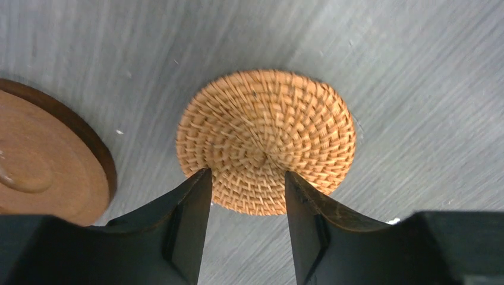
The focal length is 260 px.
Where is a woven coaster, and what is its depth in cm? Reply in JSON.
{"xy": [267, 124], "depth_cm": 13.4}
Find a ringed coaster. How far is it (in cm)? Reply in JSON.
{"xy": [56, 162], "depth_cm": 15.1}
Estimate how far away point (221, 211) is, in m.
0.178
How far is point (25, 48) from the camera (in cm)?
12.4
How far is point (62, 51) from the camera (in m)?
0.124
